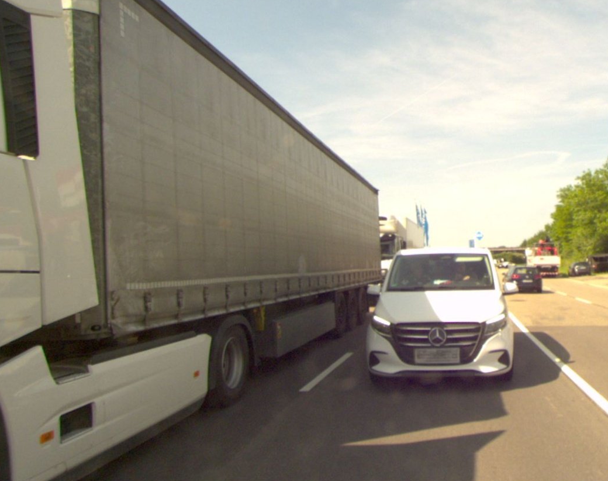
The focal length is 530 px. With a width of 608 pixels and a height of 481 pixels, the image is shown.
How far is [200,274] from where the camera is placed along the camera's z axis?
5856 mm

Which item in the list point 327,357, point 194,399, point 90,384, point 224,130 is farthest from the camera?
point 327,357

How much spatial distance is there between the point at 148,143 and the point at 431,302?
3.75 m

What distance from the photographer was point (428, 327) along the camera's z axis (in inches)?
244

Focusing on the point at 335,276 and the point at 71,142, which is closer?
the point at 71,142

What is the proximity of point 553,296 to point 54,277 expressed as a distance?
74.3ft

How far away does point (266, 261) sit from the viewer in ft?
25.0

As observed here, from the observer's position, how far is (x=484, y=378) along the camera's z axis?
6.04m

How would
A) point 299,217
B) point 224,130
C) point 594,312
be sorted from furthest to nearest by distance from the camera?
point 594,312 → point 299,217 → point 224,130

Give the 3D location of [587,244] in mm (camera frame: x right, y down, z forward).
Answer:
(33916, 283, 57430)

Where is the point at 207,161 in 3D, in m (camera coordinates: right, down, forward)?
(-0.89, -0.81, 6.13)

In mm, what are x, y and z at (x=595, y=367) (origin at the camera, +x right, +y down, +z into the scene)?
(4527, 1967, 7348)

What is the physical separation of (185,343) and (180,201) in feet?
4.85

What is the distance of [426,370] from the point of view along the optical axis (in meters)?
6.16

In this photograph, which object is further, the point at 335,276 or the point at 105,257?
the point at 335,276

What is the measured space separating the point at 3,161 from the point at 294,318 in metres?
6.63

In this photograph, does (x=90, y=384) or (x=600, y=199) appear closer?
(x=90, y=384)

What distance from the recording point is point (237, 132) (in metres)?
6.90

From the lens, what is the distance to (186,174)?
5731 millimetres

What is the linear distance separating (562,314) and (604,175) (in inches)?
1783

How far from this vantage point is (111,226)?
4.63 metres

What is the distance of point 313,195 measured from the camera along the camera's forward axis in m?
9.89

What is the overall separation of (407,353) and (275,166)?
135 inches
